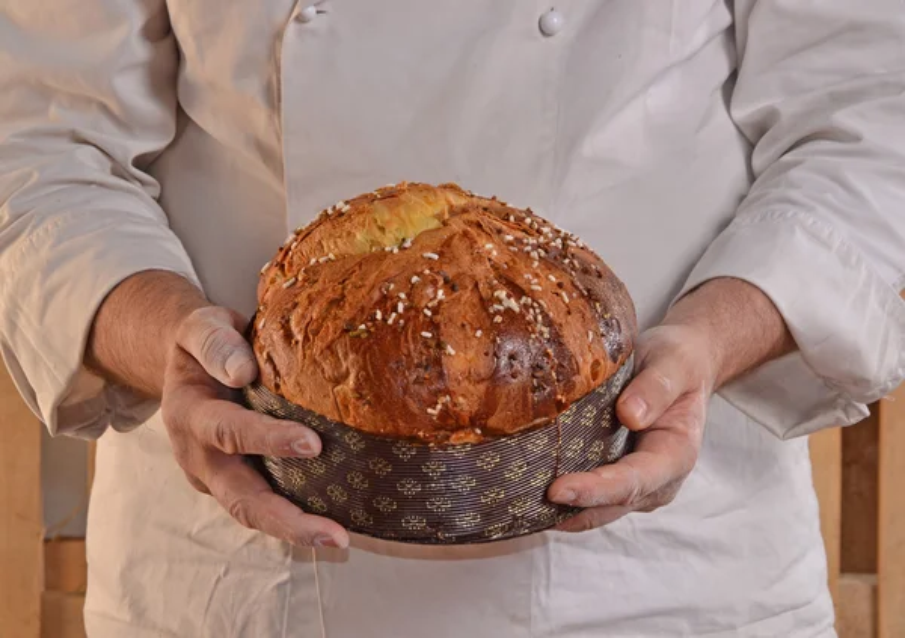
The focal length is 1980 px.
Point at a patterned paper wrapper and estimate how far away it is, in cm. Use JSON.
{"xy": [444, 472], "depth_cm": 106.6}
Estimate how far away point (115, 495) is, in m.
1.383
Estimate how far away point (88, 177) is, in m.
1.330
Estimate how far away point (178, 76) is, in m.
1.369
